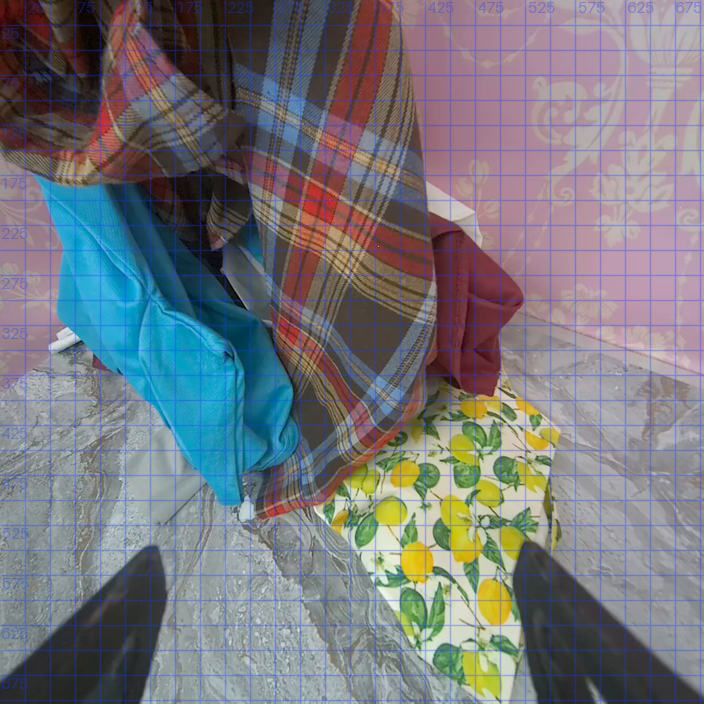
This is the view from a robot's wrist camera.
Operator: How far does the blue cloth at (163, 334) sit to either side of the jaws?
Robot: Roughly 9.5 cm left for the blue cloth at (163, 334).
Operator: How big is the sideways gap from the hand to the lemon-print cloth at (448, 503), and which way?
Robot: My estimate is 8.5 cm right.
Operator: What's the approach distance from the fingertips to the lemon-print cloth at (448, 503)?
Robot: Close to 14.8 cm.
